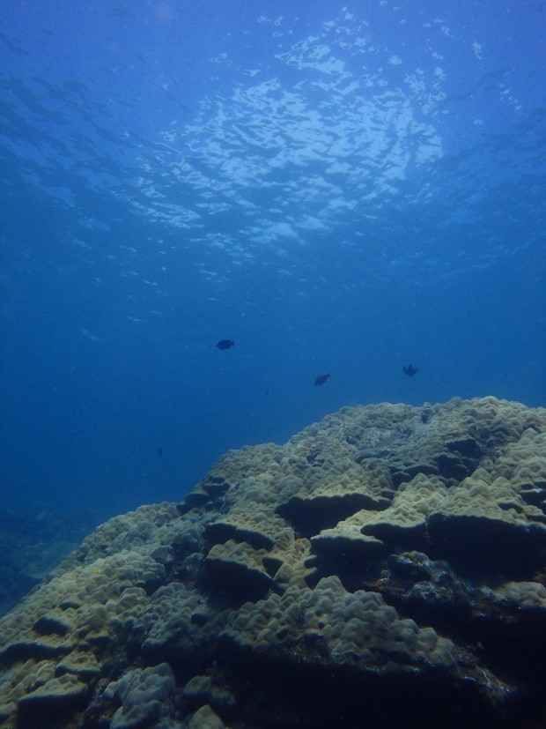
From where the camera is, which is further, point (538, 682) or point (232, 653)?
point (232, 653)

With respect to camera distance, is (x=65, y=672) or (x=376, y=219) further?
(x=376, y=219)

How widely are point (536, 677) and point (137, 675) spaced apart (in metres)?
4.30

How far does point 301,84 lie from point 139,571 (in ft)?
71.2

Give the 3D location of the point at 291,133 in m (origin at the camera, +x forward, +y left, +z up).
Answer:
(22.17, -1.01, 12.94)

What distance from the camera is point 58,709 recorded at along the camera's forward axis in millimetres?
4812

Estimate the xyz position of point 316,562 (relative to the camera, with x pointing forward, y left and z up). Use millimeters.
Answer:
(5301, -584, -2657)

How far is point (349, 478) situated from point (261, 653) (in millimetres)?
2841

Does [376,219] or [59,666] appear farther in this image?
[376,219]

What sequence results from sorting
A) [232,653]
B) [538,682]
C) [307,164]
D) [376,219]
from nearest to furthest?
[538,682] → [232,653] → [307,164] → [376,219]

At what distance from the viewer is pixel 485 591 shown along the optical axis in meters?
4.26

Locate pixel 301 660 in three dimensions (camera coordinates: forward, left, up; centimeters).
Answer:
(411, -30, -307)

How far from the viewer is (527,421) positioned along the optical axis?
7121 millimetres

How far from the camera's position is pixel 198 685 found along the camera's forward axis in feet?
14.6

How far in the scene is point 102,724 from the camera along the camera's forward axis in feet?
14.9

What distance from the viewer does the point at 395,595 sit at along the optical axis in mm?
4551

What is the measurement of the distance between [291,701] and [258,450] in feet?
19.6

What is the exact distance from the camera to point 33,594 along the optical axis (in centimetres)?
750

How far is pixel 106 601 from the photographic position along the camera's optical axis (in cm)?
609

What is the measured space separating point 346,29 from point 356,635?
21.6 meters

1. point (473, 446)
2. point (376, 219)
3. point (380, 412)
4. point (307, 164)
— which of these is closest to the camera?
point (473, 446)

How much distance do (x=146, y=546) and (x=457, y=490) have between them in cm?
563

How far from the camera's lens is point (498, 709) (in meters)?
3.58
